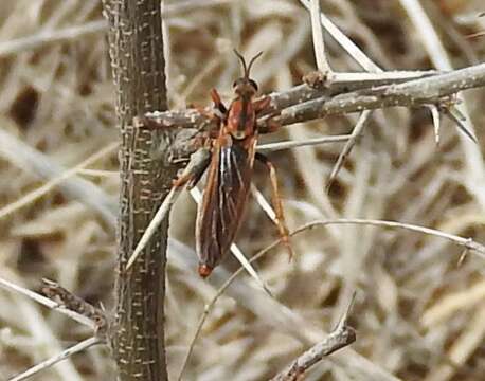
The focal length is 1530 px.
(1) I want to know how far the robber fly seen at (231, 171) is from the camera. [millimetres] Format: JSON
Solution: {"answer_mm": 210}
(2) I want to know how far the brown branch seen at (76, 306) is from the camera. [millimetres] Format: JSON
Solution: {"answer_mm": 235}
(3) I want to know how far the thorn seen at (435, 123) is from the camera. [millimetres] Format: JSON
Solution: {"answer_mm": 213}
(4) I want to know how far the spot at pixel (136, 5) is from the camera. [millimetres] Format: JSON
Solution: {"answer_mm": 210}
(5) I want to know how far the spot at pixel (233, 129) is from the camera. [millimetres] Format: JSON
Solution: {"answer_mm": 209}
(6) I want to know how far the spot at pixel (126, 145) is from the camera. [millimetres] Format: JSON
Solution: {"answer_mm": 218}
